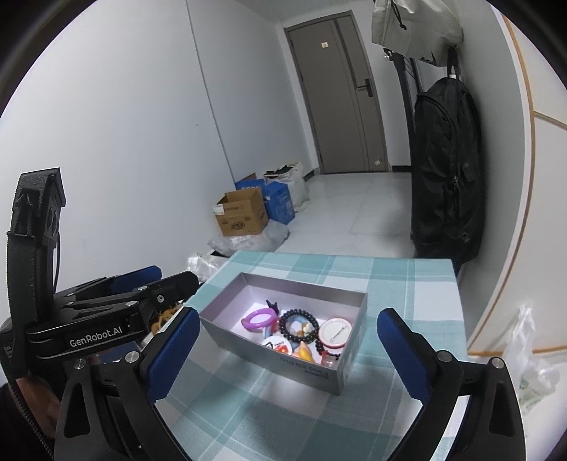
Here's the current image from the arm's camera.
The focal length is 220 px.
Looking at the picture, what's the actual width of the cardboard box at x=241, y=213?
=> Roughly 29.1 centimetres
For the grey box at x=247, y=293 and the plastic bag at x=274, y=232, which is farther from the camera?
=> The plastic bag
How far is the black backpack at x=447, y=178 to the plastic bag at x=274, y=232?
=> Roughly 104.3 centimetres
